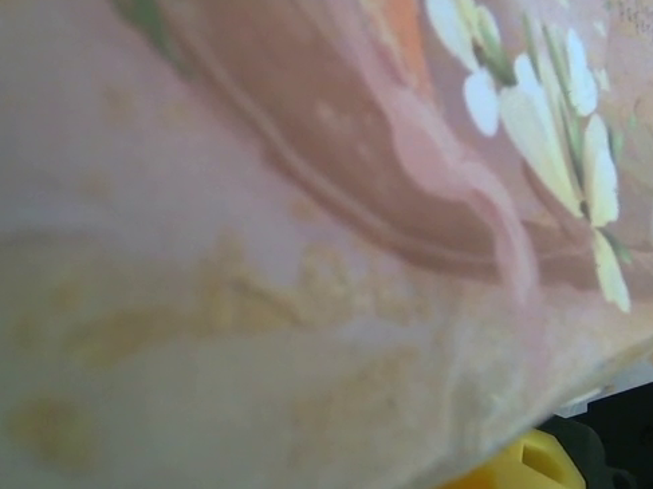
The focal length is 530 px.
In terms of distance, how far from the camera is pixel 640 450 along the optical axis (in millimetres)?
143

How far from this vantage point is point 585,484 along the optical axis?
12.6cm

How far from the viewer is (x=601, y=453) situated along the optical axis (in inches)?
5.26

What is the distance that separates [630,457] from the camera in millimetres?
142

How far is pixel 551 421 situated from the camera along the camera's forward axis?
0.13 m

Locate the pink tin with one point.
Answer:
(291, 189)
